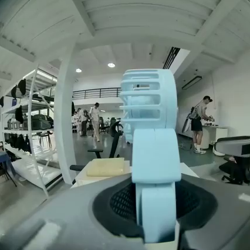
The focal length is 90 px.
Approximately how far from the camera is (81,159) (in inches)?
83.42

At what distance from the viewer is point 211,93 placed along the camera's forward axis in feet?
6.074

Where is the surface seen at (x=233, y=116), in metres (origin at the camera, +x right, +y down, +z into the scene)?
(2.532, -0.232, 1.099)

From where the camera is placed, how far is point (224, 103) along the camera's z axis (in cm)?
137.8

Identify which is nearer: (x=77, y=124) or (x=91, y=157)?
(x=91, y=157)

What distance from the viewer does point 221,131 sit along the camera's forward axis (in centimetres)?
123.8

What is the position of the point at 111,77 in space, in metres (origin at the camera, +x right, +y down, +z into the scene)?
(-1.114, -3.412, 6.143)

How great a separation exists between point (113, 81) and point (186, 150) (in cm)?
615.5

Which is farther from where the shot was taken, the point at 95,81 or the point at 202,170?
the point at 95,81

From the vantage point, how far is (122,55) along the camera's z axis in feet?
16.252

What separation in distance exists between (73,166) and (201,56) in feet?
10.607

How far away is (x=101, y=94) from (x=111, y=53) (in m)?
2.667

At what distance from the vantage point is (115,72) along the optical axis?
6035 millimetres

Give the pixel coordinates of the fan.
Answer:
(150, 157)

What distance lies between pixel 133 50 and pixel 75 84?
187.11 inches

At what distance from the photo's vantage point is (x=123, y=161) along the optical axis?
0.551 metres

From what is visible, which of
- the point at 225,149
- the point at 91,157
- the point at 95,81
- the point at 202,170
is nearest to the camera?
the point at 225,149

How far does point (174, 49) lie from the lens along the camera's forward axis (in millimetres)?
2169
